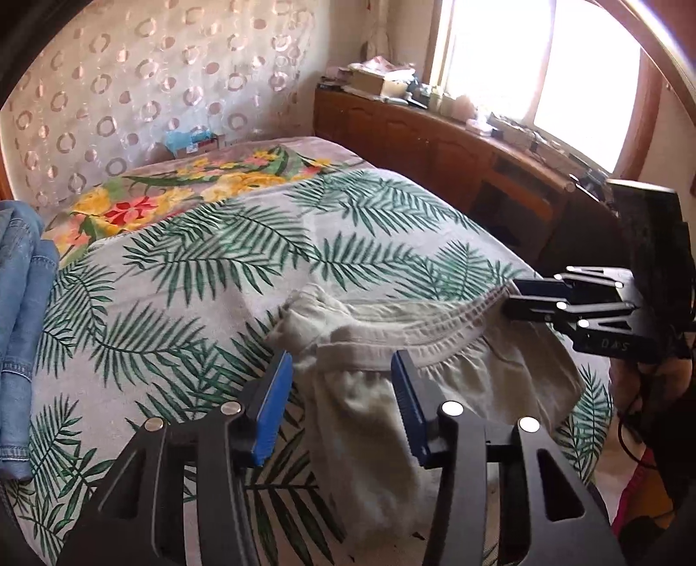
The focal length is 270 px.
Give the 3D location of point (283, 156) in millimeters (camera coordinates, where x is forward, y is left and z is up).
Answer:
(1059, 257, 602)

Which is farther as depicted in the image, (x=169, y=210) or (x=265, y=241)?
(x=169, y=210)

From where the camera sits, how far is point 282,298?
0.20m

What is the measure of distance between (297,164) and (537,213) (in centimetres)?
105.7

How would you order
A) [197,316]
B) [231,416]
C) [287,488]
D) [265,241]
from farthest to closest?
[265,241] > [197,316] > [287,488] > [231,416]

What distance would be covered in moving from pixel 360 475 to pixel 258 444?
5.6 centimetres

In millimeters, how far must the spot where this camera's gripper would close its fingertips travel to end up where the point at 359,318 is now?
64

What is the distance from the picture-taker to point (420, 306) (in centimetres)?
20.5

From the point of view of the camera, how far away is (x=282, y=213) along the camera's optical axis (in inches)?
11.13

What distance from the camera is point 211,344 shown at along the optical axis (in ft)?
0.55

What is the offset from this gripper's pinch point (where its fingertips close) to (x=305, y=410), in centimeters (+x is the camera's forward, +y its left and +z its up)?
(1.5, 2.1, -3.4)

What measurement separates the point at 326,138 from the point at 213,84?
3.167ft

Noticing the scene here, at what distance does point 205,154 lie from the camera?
41.48 inches

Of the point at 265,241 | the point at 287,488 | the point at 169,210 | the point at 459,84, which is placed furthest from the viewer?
the point at 459,84

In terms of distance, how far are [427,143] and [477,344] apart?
1.40m

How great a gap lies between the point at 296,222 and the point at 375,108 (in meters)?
1.55

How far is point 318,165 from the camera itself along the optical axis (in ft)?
3.32

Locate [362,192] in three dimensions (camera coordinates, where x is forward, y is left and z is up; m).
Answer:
(0.337, -0.028, 0.133)

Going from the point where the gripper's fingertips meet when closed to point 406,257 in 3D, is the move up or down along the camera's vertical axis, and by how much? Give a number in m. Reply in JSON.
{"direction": "up", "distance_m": 0.070}

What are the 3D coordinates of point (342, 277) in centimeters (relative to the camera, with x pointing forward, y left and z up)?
(22.6, 0.0, 1.4)

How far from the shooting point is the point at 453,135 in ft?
3.56

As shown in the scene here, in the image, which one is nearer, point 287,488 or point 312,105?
point 287,488

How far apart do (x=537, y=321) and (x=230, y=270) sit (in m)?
0.25

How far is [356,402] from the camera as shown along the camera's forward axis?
0.374 ft

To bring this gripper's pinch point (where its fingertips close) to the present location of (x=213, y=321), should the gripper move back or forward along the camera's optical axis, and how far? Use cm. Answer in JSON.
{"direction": "forward", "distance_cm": 5.1}

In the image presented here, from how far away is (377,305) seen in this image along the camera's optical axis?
0.664ft

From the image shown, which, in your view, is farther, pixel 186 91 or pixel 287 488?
pixel 186 91
